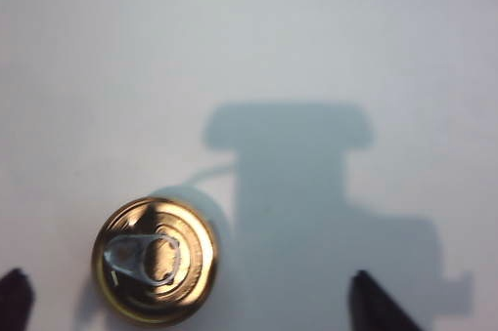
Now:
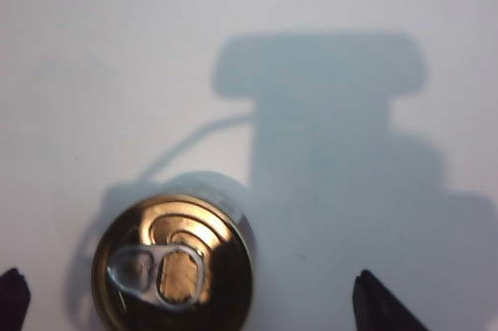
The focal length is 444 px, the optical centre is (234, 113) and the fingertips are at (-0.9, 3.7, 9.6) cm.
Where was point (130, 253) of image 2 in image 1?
[123, 240]
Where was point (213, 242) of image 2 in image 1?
[188, 234]
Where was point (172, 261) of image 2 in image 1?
[156, 247]
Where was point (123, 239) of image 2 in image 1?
[118, 230]
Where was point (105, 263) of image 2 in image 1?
[102, 247]
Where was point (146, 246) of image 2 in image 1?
[136, 235]
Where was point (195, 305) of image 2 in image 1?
[171, 281]
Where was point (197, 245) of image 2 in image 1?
[176, 236]
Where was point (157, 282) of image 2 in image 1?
[142, 263]
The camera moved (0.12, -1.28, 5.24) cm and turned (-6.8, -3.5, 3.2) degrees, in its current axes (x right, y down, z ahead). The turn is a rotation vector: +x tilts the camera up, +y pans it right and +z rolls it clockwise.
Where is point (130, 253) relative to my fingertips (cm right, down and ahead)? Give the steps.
In image 1: (123, 240)
Lens distortion: small
With the camera's turn undone = (123, 240) rotated by (6.8, 3.5, -3.2) degrees = (159, 188)
Disparity in y = 188 - 253 = -65 px
Pixels from centre = 188 - 113 = 75 px
Depth = (focal length * move down - pixels from centre * move ahead) / disparity = (444 * (-1.28) - 75 * 5.24) / (-65) = (-568.32 - 393) / (-65) = -961.32 / (-65) = 14.8 cm
Right of the camera = (x - centre x) * depth / focal length = (130 - 234) * 14.8 / 444 = -3.5 cm
Down from the camera = (y - centre y) * depth / focal length = (253 - 113) * 14.8 / 444 = 4.7 cm
From the fingertips = (right, down, depth) - fingertips = (-3.5, 4.7, 14.8) - (-0.9, 3.7, 9.6) = (-2.6, 1.0, 5.2) cm
Between the fingers? no
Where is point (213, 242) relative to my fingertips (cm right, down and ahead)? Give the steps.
In image 1: (188, 234)
Lens distortion: small
With the camera's turn undone = (188, 234) rotated by (6.8, 3.5, -3.2) degrees = (221, 180)
Disparity in y = 180 - 242 = -62 px
Pixels from centre = 180 - 113 = 67 px
Depth = (focal length * move down - pixels from centre * move ahead) / disparity = (444 * (-1.28) - 67 * 5.24) / (-62) = (-568.32 - 351.08) / (-62) = -919.4 / (-62) = 14.8 cm
Right of the camera = (x - centre x) * depth / focal length = (213 - 234) * 14.8 / 444 = -0.7 cm
Down from the camera = (y - centre y) * depth / focal length = (242 - 113) * 14.8 / 444 = 4.3 cm
From the fingertips = (right, down, depth) - fingertips = (-0.7, 4.3, 14.8) - (-0.9, 3.7, 9.6) = (0.2, 0.6, 5.2) cm
Between the fingers? no
